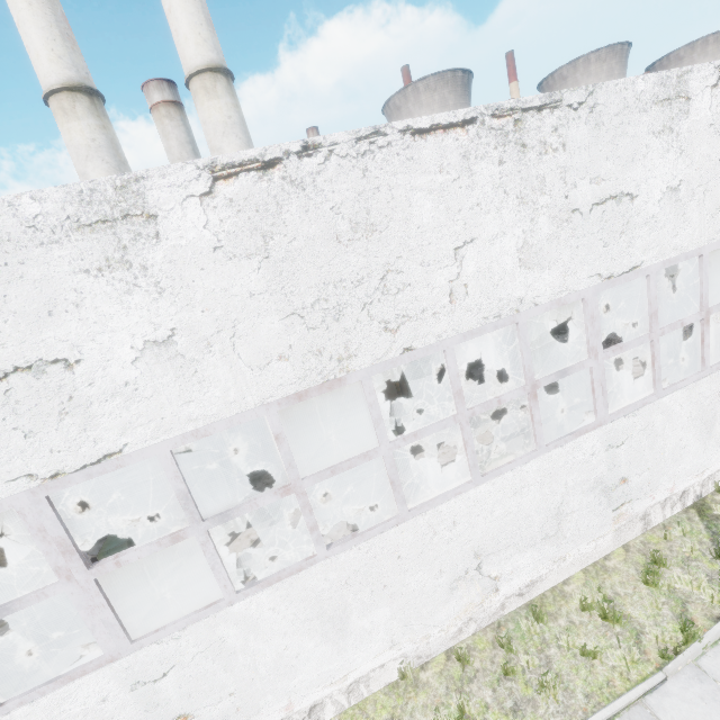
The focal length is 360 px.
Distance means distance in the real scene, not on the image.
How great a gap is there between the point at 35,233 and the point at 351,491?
956 centimetres

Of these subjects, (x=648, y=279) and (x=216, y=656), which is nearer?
(x=216, y=656)

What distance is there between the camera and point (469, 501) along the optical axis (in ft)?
18.8

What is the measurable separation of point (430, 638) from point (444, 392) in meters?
10.9

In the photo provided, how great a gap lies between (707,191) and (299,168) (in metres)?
6.91

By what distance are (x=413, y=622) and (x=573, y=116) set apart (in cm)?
801

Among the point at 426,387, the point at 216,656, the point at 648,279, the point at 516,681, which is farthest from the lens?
the point at 426,387

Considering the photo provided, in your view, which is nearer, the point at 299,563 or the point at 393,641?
the point at 299,563

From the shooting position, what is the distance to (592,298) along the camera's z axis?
581 centimetres

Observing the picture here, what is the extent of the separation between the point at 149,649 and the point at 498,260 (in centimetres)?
693

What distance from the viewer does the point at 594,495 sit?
6.58m

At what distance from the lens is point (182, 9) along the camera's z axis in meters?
18.8

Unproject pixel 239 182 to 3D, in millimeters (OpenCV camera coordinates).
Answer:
(-1335, -1956, 3975)

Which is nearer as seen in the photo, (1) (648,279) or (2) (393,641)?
(2) (393,641)

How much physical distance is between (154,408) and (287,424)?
13637 millimetres

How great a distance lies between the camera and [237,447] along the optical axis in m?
16.5

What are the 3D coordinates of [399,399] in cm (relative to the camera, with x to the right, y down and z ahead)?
(133, 133, 1200)

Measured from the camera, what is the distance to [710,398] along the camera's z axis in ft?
23.3

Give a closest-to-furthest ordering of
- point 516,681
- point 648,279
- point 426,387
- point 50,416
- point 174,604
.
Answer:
point 50,416
point 516,681
point 648,279
point 174,604
point 426,387

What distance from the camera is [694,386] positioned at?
22.6 feet

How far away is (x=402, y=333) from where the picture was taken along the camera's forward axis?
192 inches

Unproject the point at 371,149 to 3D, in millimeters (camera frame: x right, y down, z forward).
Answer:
(142, -2543, 4340)

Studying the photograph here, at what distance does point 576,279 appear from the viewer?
561cm
